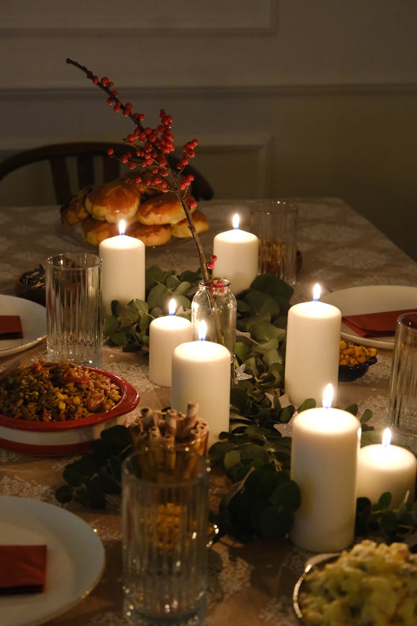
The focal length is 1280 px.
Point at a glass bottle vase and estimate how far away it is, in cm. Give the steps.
Location: (215, 313)
Edges: (210, 284), (231, 358)
Size in the image = √((231 - 210)² + (358 - 284)²) = 77 px
Real size ≈ 9.8 cm
Depth = focal length · real size / size in the image = 1280 · 9.8 / 77 = 162.9 cm
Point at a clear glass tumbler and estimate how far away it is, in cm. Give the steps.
Location: (74, 309)
Edges: (72, 252), (77, 364)
Size in the image = √((77 - 72)² + (364 - 252)²) = 112 px
Real size ≈ 14.8 cm
Depth = focal length · real size / size in the image = 1280 · 14.8 / 112 = 169.1 cm
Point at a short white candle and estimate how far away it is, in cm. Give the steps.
Location: (325, 478)
Edges: (324, 551), (325, 400)
Size in the image = √((325 - 324)² + (551 - 400)²) = 151 px
Real size ≈ 15.4 cm
Depth = focal length · real size / size in the image = 1280 · 15.4 / 151 = 130.5 cm
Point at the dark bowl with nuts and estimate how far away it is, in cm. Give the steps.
Location: (31, 285)
Edges: (29, 299), (39, 264)
Size in the image = √((39 - 29)² + (299 - 264)²) = 36 px
Real size ≈ 5.5 cm
Depth = focal length · real size / size in the image = 1280 · 5.5 / 36 = 195.6 cm
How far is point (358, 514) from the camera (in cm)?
134.5
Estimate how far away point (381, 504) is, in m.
1.335
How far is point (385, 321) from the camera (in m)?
1.815
